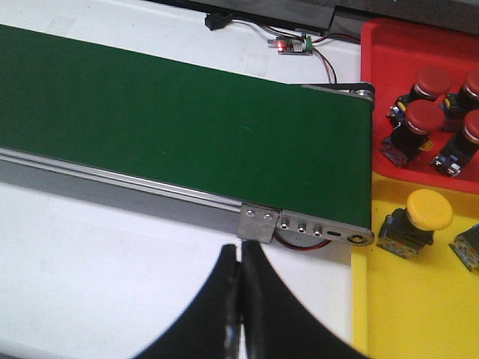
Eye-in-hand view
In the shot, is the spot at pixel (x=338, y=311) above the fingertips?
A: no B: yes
A: no

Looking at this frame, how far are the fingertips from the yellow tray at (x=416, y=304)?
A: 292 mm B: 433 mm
A: 292 mm

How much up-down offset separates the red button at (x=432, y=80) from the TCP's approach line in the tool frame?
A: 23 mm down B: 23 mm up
B: 23 mm up

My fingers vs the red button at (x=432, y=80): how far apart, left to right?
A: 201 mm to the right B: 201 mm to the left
A: 201 mm to the right

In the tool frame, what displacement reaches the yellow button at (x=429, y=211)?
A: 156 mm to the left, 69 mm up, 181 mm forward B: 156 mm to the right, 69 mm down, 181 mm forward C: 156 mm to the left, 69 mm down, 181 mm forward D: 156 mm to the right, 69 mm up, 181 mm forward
B: 156 mm to the right, 69 mm down, 181 mm forward

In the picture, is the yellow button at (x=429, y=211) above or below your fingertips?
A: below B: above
B: above

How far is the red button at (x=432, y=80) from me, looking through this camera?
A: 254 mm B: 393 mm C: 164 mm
B: 393 mm

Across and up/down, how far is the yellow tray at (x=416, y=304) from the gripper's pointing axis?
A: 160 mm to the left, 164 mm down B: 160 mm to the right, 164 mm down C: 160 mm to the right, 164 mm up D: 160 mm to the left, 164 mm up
B: 160 mm to the right, 164 mm down

